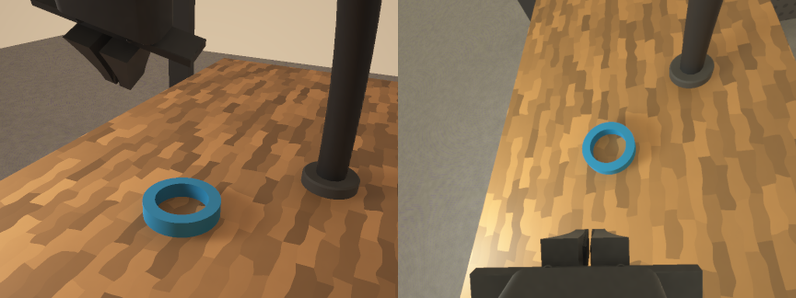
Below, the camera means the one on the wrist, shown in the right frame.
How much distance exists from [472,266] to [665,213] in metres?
0.407

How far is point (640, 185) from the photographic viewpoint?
401mm

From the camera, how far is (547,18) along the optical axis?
69.8 cm

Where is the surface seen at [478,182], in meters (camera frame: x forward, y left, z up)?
(1.610, 0.919, -0.262)

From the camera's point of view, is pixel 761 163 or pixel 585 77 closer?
pixel 761 163

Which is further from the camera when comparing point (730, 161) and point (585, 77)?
point (585, 77)

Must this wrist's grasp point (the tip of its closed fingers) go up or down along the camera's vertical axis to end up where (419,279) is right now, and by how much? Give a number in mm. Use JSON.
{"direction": "down", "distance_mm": 836}

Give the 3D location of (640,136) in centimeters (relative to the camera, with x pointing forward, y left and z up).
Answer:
(44.0, -9.1, 2.6)

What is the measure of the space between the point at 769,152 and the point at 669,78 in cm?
24.2

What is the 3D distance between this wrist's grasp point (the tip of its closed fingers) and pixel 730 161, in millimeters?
336

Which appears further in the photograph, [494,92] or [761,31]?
[494,92]

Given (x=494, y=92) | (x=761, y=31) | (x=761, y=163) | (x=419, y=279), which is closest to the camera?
(x=761, y=163)

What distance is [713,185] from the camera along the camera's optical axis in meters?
0.366

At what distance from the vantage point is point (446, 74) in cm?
232.1

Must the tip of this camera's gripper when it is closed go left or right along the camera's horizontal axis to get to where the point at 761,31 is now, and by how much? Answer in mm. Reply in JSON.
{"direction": "right", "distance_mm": 367}

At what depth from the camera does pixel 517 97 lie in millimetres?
591

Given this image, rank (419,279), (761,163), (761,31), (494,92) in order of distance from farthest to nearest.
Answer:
(494,92) > (419,279) > (761,31) > (761,163)

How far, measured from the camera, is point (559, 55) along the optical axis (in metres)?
0.610

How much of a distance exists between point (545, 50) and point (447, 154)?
5.553 feet

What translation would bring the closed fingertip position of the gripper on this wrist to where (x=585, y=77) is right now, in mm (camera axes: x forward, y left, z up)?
(403, 25, 255)

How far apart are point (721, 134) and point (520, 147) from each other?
0.447 metres

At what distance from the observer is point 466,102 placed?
2.032m

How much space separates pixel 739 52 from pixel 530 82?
52.5 cm

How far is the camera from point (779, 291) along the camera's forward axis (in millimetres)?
292

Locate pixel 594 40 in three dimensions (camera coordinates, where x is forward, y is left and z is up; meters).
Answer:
(0.594, 0.006, 0.313)

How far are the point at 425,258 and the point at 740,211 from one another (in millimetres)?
1968

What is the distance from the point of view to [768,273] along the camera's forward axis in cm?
30.2
